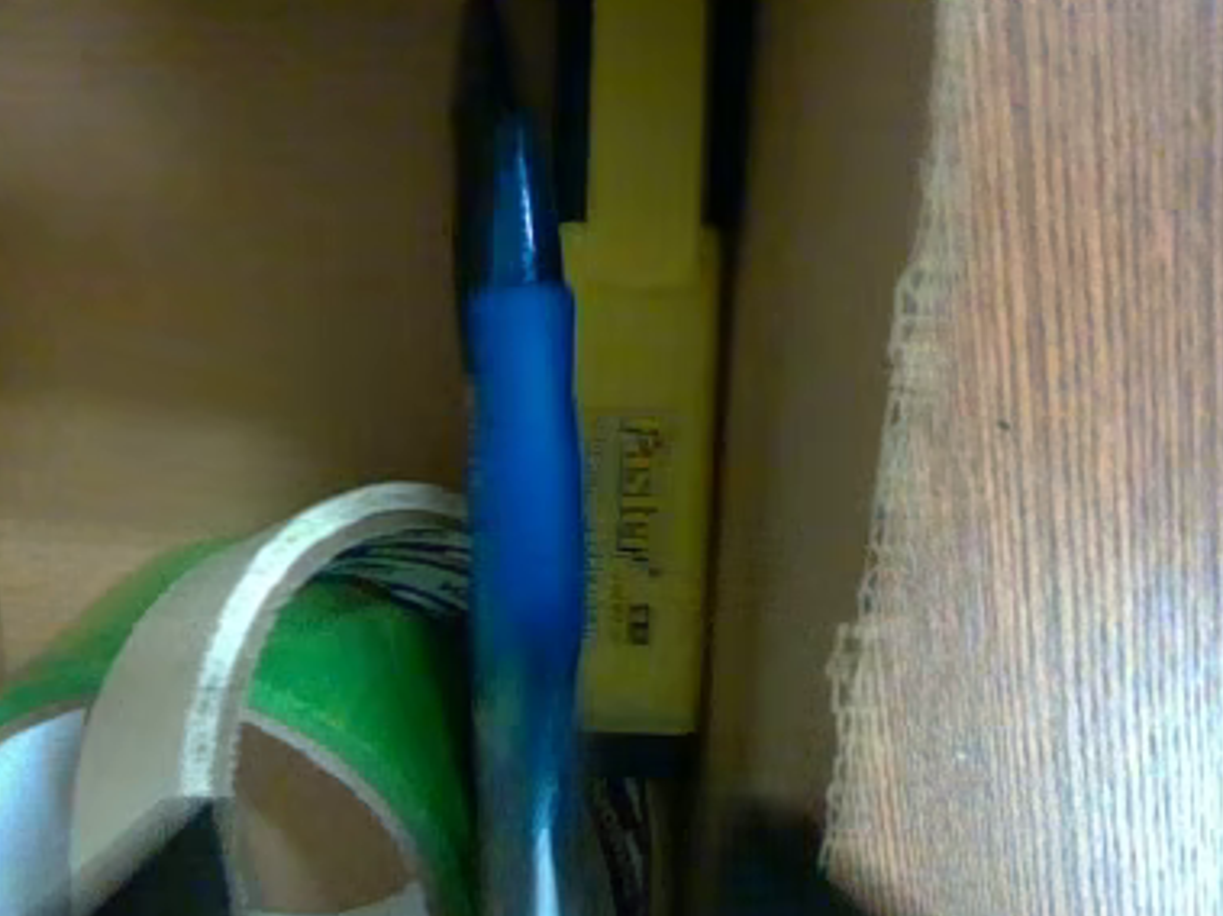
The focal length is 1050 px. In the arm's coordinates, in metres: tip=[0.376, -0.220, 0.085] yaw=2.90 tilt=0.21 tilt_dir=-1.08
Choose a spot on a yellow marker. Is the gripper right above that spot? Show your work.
Yellow marker: at (640, 249)
Spot straight below the gripper: (536, 642)
Gap right in the picture ≈ 0.011 m
Gap up in the picture ≈ 0.049 m
Picture right, in the arm's axes = (cos(yaw), sin(yaw)) = (cos(2.90), sin(2.90)) = (-0.971, 0.239)
Picture up, in the arm's axes = (-sin(yaw), cos(yaw)) = (-0.239, -0.971)
Move = gap right × picture right + gap up × picture up = 0.011 × (-0.971, 0.239) + 0.049 × (-0.239, -0.971) = (-0.022, -0.045) m
Goal = tip + move = (0.376, -0.220) + (-0.022, -0.045) = (0.354, -0.265) m
Distance to move = √((-0.022)² + (-0.045)²) = 0.050 m
Lined up (within 0.02 m)? 0.050 ≥ 0.02, so no
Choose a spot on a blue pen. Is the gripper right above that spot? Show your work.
Blue pen: at (540, 888)
Spot straight below the gripper: (536, 642)
Gap right in the picture ≈ 0.002 m
Gap up in the picture ≈ -0.029 m
Picture right, in the arm's axes = (cos(yaw), sin(yaw)) = (cos(2.90), sin(2.90)) = (-0.971, 0.239)
Picture up, in the arm's axes = (-sin(yaw), cos(yaw)) = (-0.239, -0.971)
Move = gap right × picture right + gap up × picture up = 0.002 × (-0.971, 0.239) + (-0.029) × (-0.239, -0.971) = (0.005, 0.029) m
Goal = tip + move = (0.376, -0.220) + (0.005, 0.029) = (0.381, -0.191) m
Distance to move = √(0.005² + 0.029²) = 0.029 m
Lined up (within 0.02 m)? 0.029 ≥ 0.02, so no
